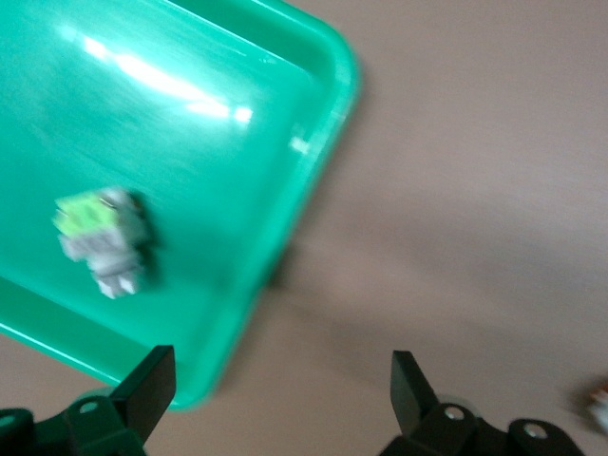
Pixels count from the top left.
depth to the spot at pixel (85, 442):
84 millimetres
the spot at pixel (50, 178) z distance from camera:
236 millimetres
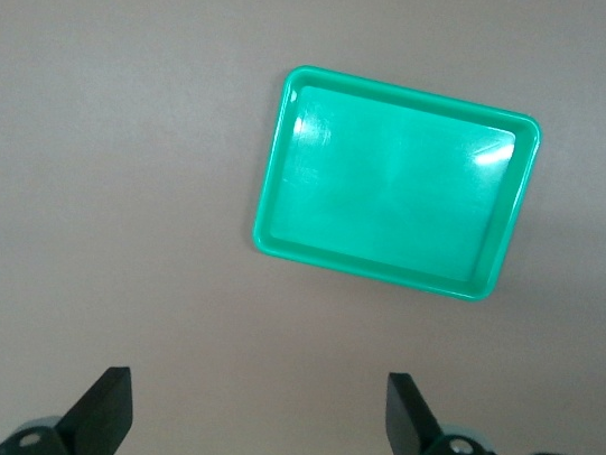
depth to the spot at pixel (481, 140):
589 millimetres
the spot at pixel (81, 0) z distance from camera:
566 millimetres
